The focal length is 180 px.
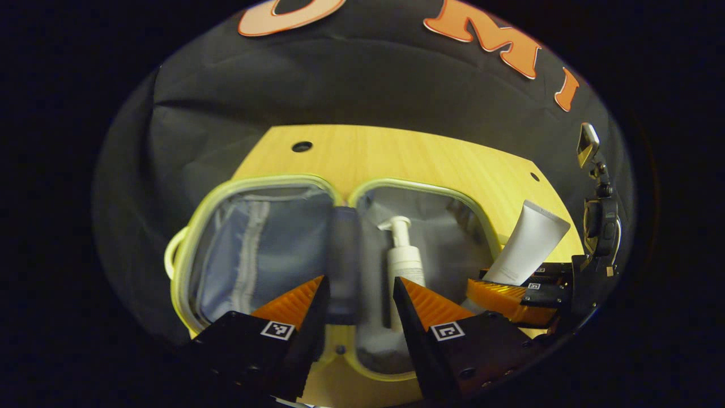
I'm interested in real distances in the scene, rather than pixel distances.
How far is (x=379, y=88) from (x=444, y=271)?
1.648ft

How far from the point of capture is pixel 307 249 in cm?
23.2

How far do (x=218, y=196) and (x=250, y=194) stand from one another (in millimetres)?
63

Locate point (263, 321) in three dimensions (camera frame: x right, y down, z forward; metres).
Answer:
(-0.049, 0.065, 0.063)

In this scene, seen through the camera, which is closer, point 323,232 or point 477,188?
point 323,232

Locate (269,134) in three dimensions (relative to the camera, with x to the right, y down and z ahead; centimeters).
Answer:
(-30.2, -27.1, 49.6)

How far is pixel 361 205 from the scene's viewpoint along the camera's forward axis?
11.18 inches

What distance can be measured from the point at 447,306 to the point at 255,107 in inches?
25.83

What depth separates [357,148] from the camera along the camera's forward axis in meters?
0.468

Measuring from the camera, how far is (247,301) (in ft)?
0.585

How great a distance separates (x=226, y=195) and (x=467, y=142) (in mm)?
737

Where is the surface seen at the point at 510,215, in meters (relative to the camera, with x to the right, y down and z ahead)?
(0.381, 0.022, 0.351)

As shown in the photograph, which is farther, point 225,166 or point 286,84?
point 225,166

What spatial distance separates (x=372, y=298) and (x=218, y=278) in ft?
0.752

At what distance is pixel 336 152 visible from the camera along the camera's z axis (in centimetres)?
45.5

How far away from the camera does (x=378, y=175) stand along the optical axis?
409 mm

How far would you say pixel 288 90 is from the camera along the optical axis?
0.372m

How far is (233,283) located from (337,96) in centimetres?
53.6

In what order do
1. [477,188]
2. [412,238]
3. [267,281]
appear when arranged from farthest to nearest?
[477,188], [412,238], [267,281]

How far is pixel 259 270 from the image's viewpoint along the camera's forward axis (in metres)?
0.208

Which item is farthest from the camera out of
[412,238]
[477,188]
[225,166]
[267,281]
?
[225,166]

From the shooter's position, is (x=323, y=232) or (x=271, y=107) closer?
(x=323, y=232)

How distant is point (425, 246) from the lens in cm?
28.6
